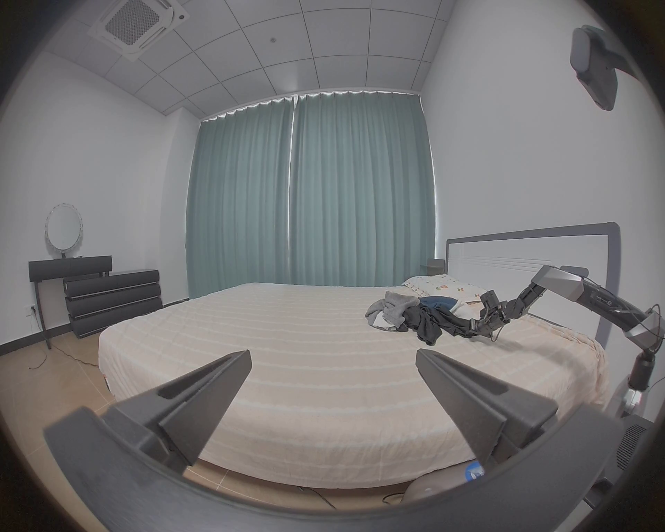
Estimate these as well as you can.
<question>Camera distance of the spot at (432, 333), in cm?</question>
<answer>60.7 cm</answer>
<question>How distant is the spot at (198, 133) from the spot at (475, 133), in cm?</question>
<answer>355.2 cm</answer>
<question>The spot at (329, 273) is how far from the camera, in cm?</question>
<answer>200.6 cm</answer>
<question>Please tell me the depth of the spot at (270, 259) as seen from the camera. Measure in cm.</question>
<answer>205.7 cm</answer>
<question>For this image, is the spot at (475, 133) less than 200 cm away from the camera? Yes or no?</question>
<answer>yes</answer>
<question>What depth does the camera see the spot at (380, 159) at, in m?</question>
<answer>1.843 m</answer>
